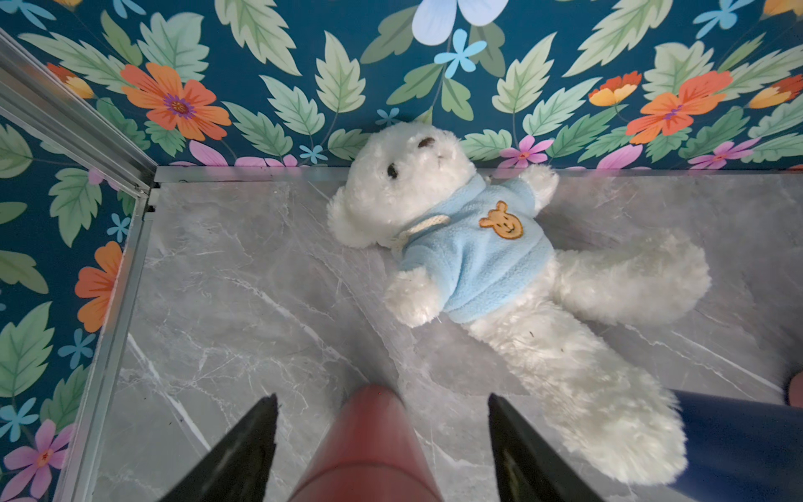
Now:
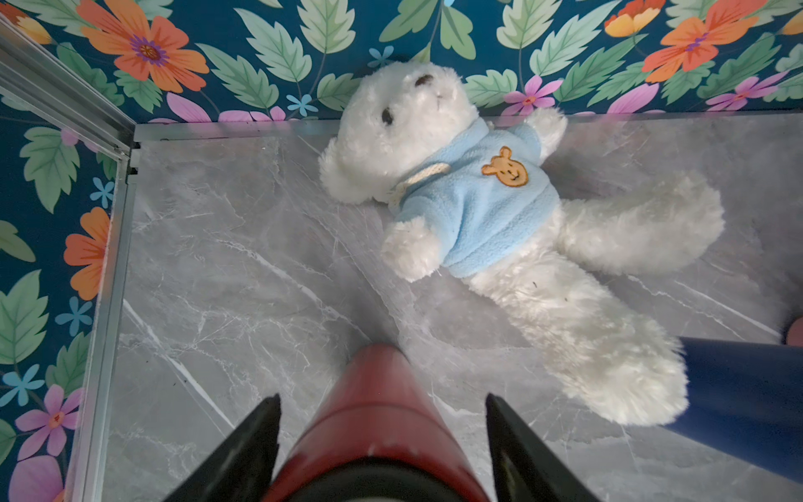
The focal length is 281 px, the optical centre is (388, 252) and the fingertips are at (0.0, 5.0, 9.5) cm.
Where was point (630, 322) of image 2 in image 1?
[626, 376]
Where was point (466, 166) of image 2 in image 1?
[465, 219]
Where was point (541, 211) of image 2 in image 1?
[536, 263]
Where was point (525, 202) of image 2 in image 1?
[520, 253]
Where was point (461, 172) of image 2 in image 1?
[460, 225]
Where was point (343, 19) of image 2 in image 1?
[355, 86]
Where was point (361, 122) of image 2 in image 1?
[368, 175]
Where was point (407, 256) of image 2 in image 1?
[408, 304]
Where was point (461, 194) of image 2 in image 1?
[460, 244]
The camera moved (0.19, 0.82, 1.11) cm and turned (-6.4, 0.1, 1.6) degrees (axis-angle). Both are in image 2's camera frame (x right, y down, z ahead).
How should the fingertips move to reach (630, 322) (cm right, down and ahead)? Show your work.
Same point in image 1: (626, 376)
Lens distortion: small
Corrected for the turn = (626, 376) rotated by (6.4, -0.1, -1.6) degrees = (618, 334)
Parallax in x = 618 - 630 = -12 px
Pixels from centre = 618 - 388 = 230 px
Depth = (focal length · move right - pixels from centre · move ahead) / parallax = (281 · 0.19 - 230 · 1.11) / (-12) = (53.39 - 255.3) / (-12) = -201.91 / (-12) = 16.8 cm
Right of the camera ≈ 14.6 cm
Down from the camera ≈ 4.0 cm
From the fingertips = (right, down, depth) - fingertips = (14.6, 4.0, 16.8) - (0.0, 5.0, 9.5) = (14.6, -1.0, 7.3) cm
Between the fingers? no
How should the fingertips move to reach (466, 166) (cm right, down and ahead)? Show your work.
Same point in image 1: (465, 219)
Lens distortion: small, but non-square pixels can throw off triangulation
Depth by eye ≈ 20.3 cm
Right of the camera ≈ 5.7 cm
Down from the camera ≈ -5.8 cm
From the fingertips = (right, down, depth) - fingertips = (5.7, -5.8, 20.3) - (0.0, 5.0, 9.5) = (5.7, -10.8, 10.8) cm
Between the fingers? no
